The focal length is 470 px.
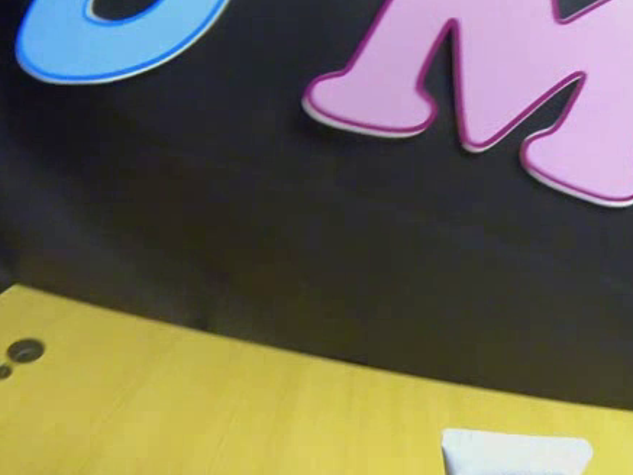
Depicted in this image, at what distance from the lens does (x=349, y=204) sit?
471 mm

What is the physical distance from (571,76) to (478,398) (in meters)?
0.461

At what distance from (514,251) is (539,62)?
0.747 ft

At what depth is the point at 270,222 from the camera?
49.5 centimetres

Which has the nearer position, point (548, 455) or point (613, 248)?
point (548, 455)

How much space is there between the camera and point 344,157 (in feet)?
1.477

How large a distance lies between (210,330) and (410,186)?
0.325 meters

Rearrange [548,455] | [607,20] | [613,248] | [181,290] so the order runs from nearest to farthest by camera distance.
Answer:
[548,455] → [607,20] → [613,248] → [181,290]

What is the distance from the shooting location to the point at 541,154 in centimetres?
41.0

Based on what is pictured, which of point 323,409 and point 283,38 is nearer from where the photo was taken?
point 283,38

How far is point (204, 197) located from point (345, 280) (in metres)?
0.188

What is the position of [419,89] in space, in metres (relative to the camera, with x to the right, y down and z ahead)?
(0.081, -0.157, 0.406)

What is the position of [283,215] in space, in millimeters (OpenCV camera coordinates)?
(-36, -27, 488)

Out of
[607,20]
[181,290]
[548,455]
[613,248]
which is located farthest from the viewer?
[181,290]

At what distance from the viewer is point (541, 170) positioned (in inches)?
16.39

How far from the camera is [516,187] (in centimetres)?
43.0

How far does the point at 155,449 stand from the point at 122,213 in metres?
0.290

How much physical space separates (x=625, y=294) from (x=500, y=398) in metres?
0.235

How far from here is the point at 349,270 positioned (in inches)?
19.95

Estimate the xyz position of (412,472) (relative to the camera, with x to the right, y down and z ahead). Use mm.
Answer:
(82, 265, 401)

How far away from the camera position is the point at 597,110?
1.251 feet

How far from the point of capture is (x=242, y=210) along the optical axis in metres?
0.495

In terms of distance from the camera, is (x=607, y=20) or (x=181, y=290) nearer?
(x=607, y=20)
